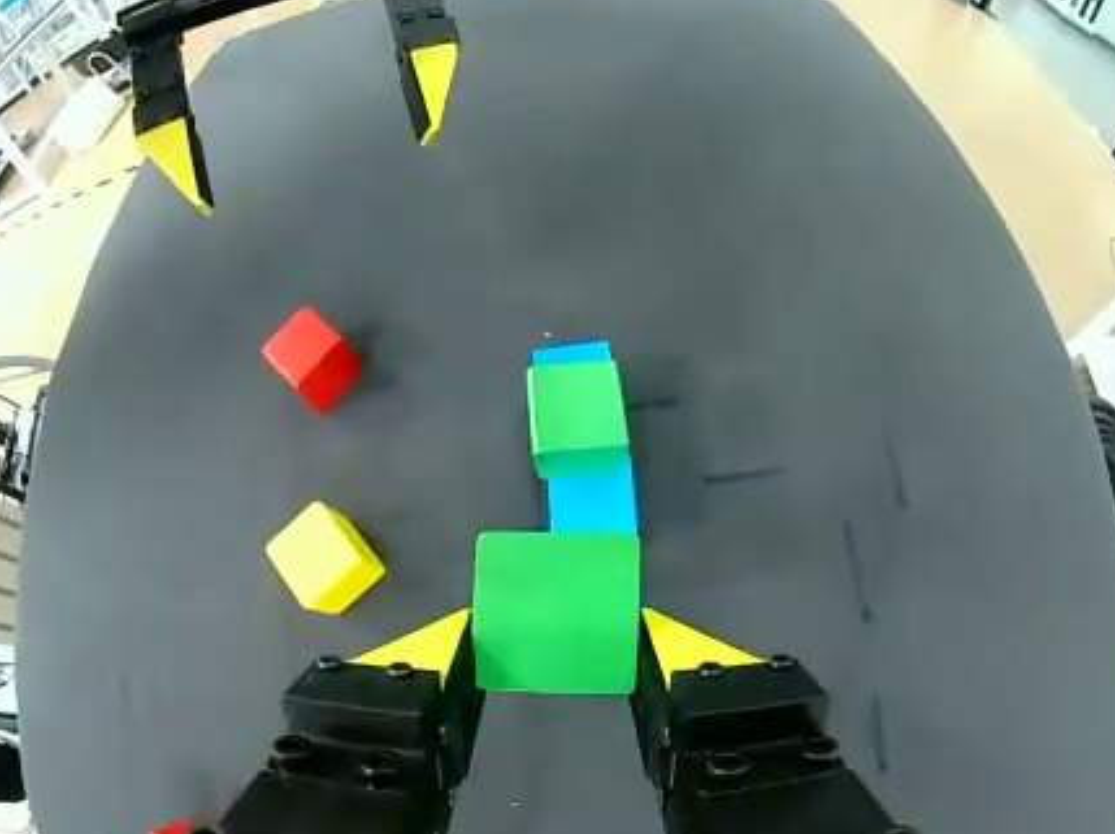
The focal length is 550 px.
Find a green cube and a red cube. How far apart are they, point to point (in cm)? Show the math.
Green cube: at (554, 593), depth ≈ 8.8 cm
Red cube: at (307, 346), depth ≈ 21.6 cm
Gap in the image plane ≈ 12.7 cm
Depth gap = 21.6 - 8.8 = 12.8 cm
Total distance = sqrt(gap in the image plane^2 + depth gap^2) = sqrt(12.7^2 + 12.8^2) = 18.0 cm
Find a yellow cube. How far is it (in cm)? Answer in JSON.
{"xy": [318, 554], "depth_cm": 18.0}
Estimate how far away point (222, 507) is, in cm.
21.6
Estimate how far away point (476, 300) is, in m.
0.258
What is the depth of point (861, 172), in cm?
30.2
